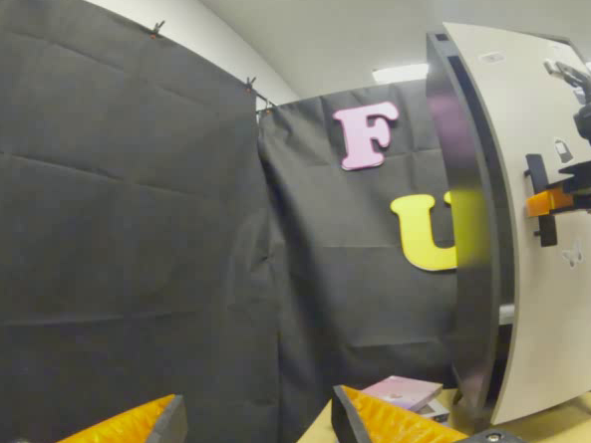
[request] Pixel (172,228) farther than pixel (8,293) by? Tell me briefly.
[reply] 47.4 cm farther.
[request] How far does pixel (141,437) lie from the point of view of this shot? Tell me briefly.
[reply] 8.7 cm.
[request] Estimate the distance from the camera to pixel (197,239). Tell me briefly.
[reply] About 98.8 cm from the camera.
